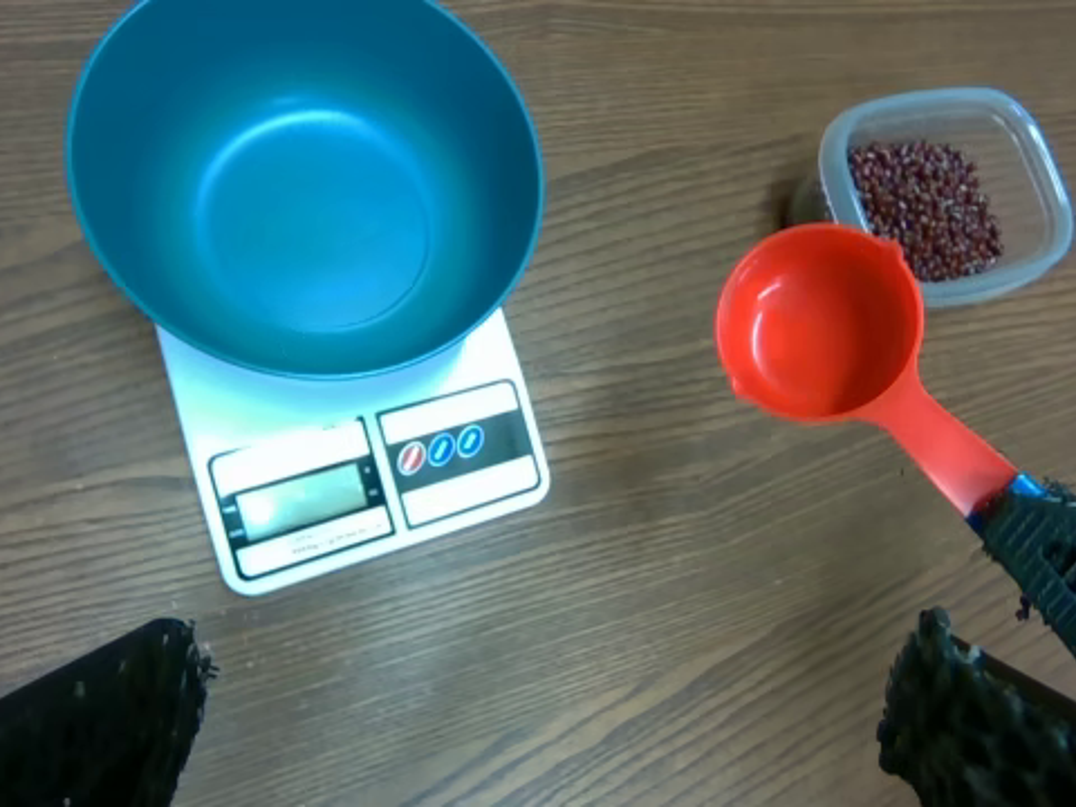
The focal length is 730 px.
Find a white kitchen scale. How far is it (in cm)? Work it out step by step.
Pixel: (348, 469)
Opposite edges: (193, 467), (520, 377)
Apparent size = sqrt((520 - 193)^2 + (467 - 377)^2) = 339 px
Actual size ≈ 15.0 cm
Distance = focal length * actual size / apparent size = 730 * 15.0 / 339 = 32.3 cm
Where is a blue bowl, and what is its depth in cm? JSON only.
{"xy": [310, 182], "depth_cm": 33.0}
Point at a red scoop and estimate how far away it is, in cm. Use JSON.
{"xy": [821, 305], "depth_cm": 25.2}
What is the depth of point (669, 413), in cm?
40.2
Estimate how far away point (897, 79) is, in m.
0.513
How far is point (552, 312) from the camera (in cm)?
39.4
